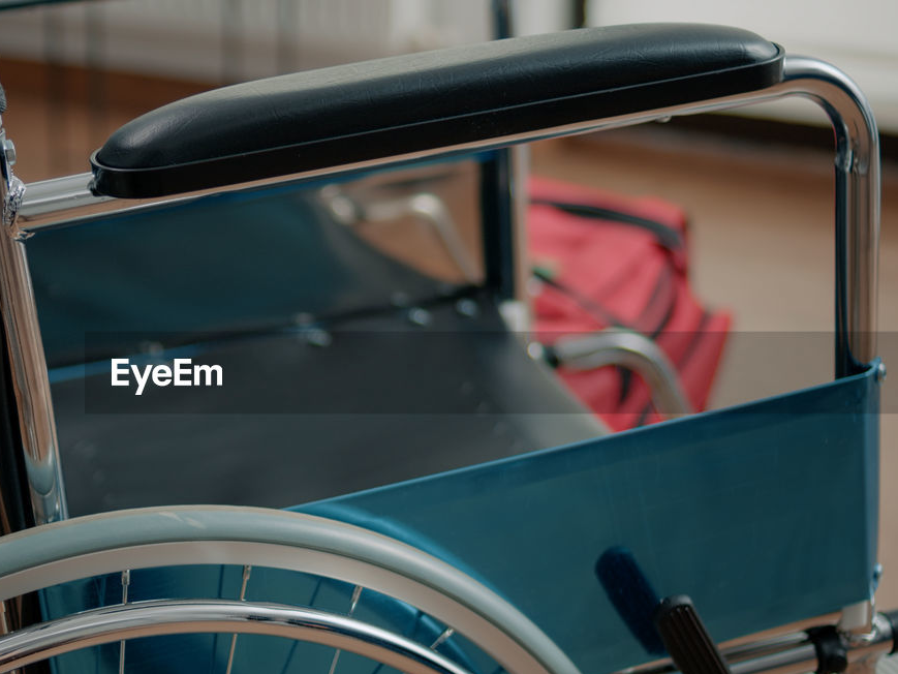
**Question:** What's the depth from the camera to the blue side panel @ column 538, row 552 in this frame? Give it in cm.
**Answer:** 82.4 centimeters

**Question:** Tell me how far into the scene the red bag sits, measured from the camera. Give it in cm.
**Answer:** 161.1 centimeters

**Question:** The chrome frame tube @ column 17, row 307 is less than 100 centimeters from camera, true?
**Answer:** yes

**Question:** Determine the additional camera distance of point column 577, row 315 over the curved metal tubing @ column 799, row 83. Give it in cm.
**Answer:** 73.9 centimeters

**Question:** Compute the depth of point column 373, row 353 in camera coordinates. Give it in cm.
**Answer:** 110.8 centimeters

